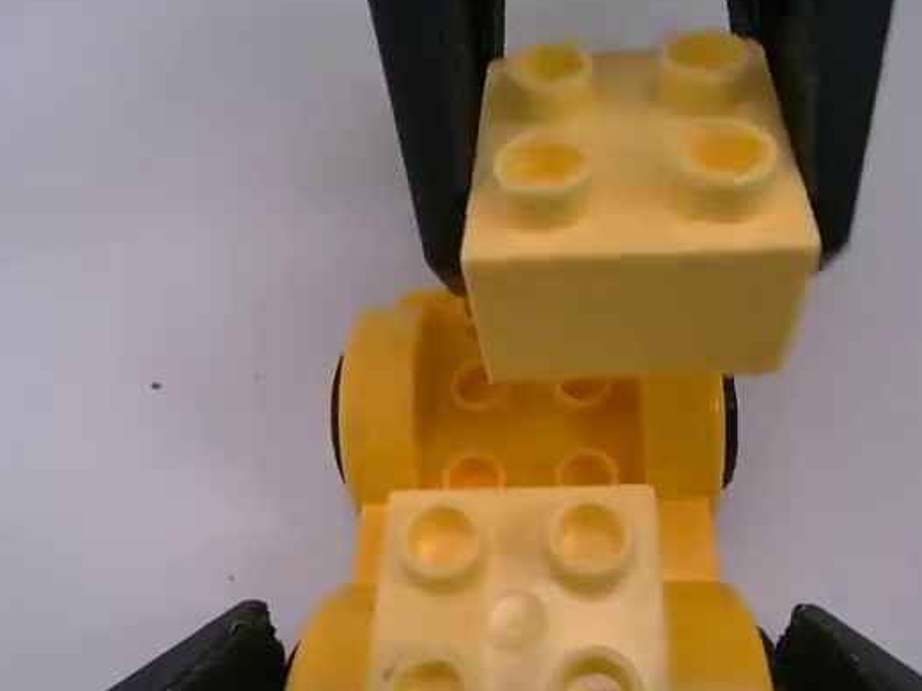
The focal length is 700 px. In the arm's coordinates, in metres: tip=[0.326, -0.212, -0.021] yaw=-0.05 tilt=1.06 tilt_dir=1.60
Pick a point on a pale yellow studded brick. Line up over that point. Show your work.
Pale yellow studded brick: at (516, 619)
Spot straight below the gripper: (525, 642)
Gap right in the image ≈ 0.002 m
Gap up in the image ≈ -0.004 m
Image right, in the arm's axes = (cos(yaw), sin(yaw)) = (cos(-0.05), sin(-0.05)) = (0.999, -0.050)
Image up, in the arm's axes = (-sin(yaw), cos(yaw)) = (0.050, 0.999)
Move = gap right × image right + gap up × image up = 0.002 × (0.999, -0.050) + (-0.004) × (0.050, 0.999) = (0.002, -0.004) m
Goal = tip + move = (0.326, -0.212) + (0.002, -0.004) = (0.328, -0.216) m
Distance to move = √(0.002² + (-0.004)²) = 0.004 m
Lined up to begin with (within 0.02 m)? 0.004 < 0.02, so yes
